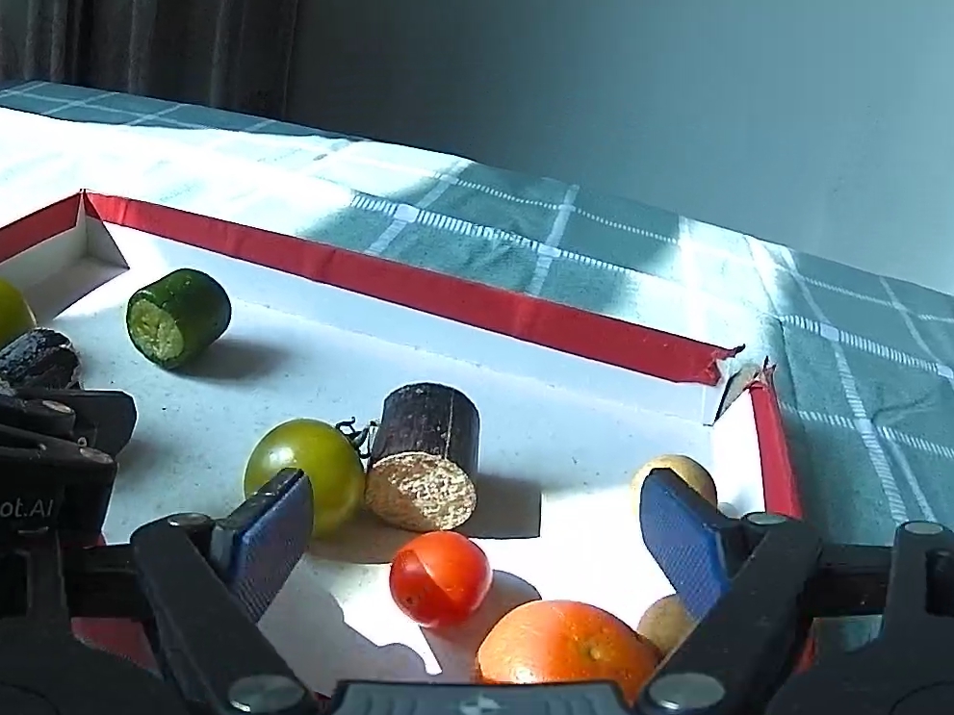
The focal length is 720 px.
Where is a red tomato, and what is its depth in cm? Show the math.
Position in the image: (438, 578)
Opposite edges: (397, 551), (480, 606)
Size in pixels = √((480 - 397)² + (606 - 551)²) = 100 px
Physical size ≈ 2.6 cm
Depth = focal length · physical size / size in pixels = 720 · 2.6 / 100 = 18.7 cm
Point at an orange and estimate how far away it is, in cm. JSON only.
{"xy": [563, 644], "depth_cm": 14.7}
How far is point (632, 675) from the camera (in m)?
0.143
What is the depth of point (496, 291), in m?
0.297
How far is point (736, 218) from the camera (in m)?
1.031
